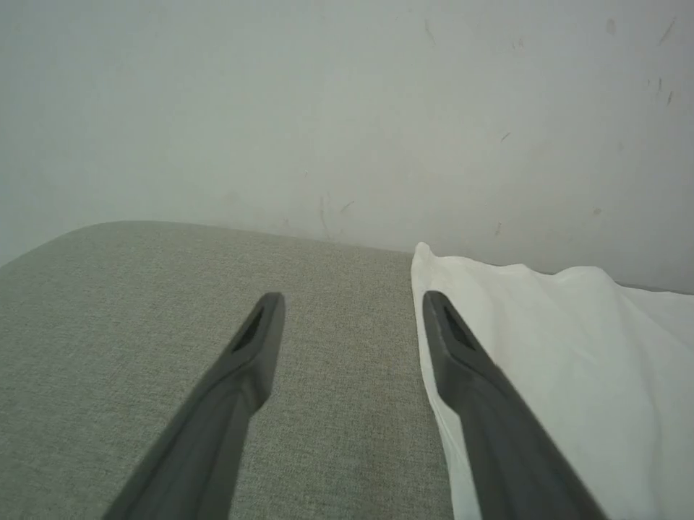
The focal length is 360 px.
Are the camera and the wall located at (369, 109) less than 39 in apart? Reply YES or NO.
YES
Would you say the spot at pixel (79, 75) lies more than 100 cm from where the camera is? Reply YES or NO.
NO
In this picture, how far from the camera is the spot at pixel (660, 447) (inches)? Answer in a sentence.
From where the picture was taken, the spot at pixel (660, 447) is about 7.4 in away.
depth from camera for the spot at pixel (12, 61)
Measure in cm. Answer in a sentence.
From the viewpoint of this photo, the spot at pixel (12, 61) is 50.8 cm away.
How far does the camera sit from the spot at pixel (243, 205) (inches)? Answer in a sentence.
The camera is separated from the spot at pixel (243, 205) by 22.3 in.
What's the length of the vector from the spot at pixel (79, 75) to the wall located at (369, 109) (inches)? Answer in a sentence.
The estimated distance from the wall located at (369, 109) to the spot at pixel (79, 75) is 16.3 in.
